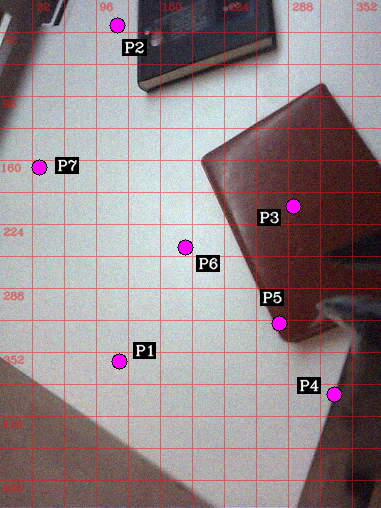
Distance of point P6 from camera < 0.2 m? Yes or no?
No
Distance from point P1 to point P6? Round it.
I get 0.16 m.
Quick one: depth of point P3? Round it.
Estimated at 0.35 m.
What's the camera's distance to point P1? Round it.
Its depth is about 0.43 m.
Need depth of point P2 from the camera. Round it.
The camera is 0.55 m from point P2.
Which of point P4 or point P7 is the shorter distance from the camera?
point P4
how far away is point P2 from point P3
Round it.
Roughly 0.41 m in a straight line.
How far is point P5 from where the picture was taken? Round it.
0.33 m.
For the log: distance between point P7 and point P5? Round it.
Around 0.44 m.
